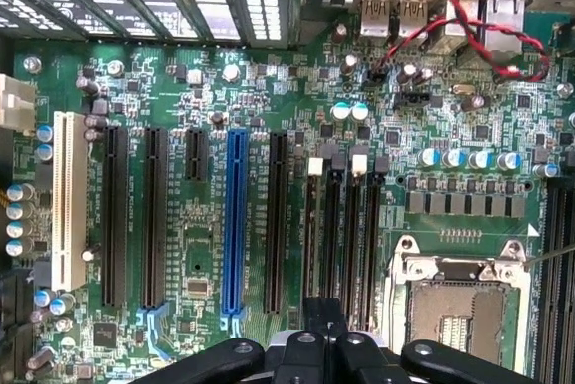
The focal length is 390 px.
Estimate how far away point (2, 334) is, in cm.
15.7
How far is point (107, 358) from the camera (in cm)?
20.4
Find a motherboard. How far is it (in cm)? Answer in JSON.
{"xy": [220, 186], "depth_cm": 20.1}
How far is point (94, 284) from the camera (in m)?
0.20
